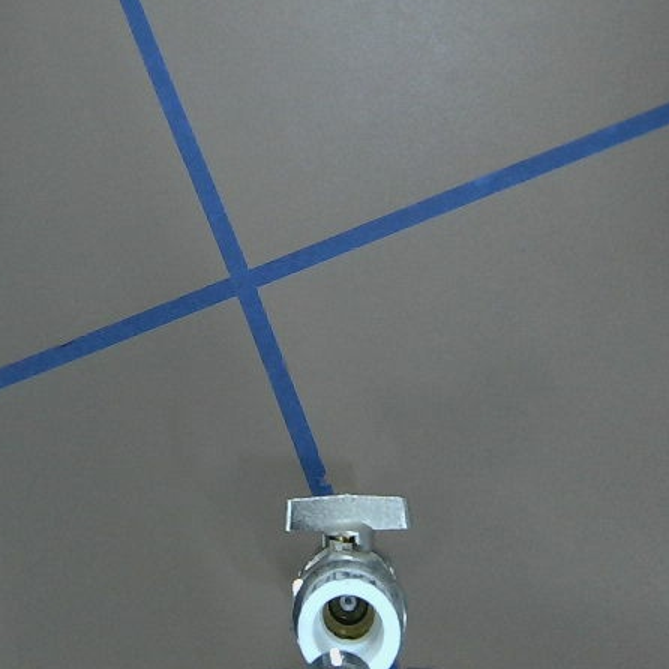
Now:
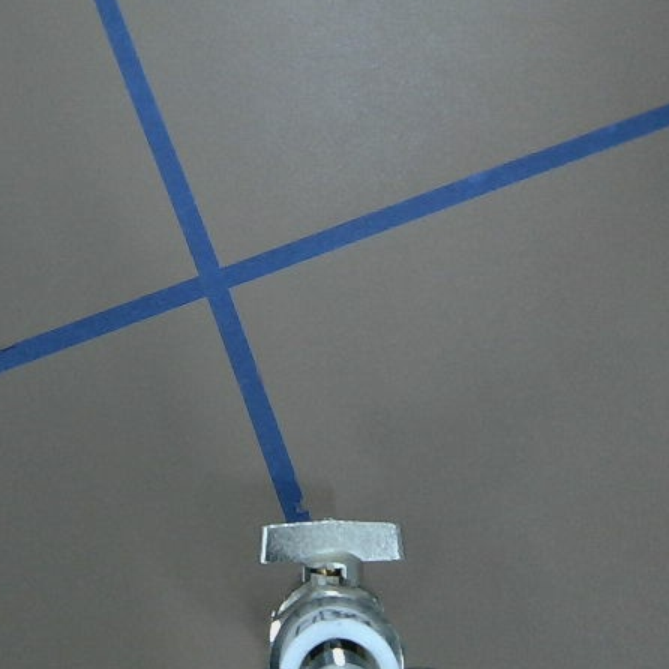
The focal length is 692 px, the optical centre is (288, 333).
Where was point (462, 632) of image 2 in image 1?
[467, 590]
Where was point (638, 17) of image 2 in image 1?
[639, 19]
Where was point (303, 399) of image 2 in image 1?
[324, 386]
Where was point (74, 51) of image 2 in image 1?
[113, 73]
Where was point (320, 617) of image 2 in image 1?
[332, 577]
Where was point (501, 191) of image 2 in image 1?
[505, 192]
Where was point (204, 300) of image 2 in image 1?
[235, 299]
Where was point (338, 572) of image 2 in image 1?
[352, 539]
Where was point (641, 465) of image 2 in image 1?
[632, 444]
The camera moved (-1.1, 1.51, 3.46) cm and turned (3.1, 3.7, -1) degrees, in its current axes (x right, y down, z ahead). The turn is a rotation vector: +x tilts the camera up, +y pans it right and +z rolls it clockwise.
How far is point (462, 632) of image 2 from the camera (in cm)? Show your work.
In image 1: (467, 590)
Lens distortion: small
Without the rotation = (467, 590) rotated by (-3.1, -3.7, 1) degrees = (419, 632)
Parallax in x = 419 - 462 = -43 px
Pixels from centre = 419 - 288 = 131 px
Depth = (focal length * move right - pixels from centre * move ahead) / parallax = (692 * (-1.1) - 131 * 3.46) / (-43) = (-761.2 - 453.26) / (-43) = -1214.46 / (-43) = 28.2 cm
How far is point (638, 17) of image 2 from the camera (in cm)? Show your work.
In image 1: (639, 19)
Lens distortion: small
Without the rotation = (639, 19) rotated by (-3.1, -3.7, 1) degrees = (582, 77)
Parallax in y = 77 - 17 = 60 px
Pixels from centre = 77 - 333 = -256 px
Depth = (focal length * move down - pixels from centre * move ahead) / parallax = (692 * 1.51 - (-256) * 3.46) / 60 = (1044.92 - (-885.76)) / 60 = 1930.68 / 60 = 32.2 cm
